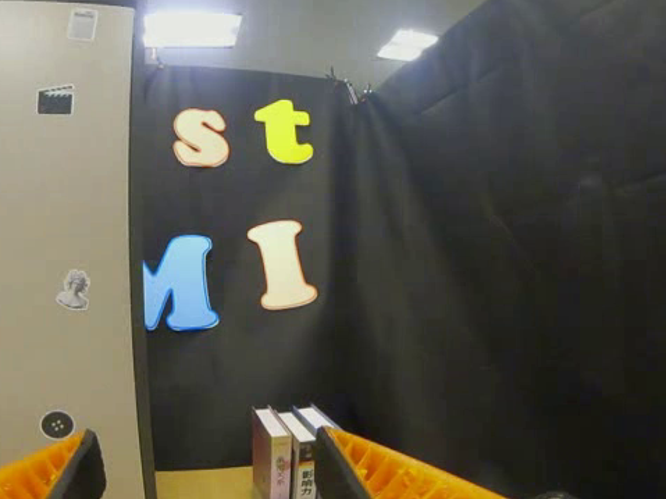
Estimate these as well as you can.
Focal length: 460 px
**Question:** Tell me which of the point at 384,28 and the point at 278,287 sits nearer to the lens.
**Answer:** The point at 278,287

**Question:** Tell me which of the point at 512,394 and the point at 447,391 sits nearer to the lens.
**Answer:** The point at 512,394

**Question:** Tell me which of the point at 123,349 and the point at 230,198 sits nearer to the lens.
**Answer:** The point at 123,349

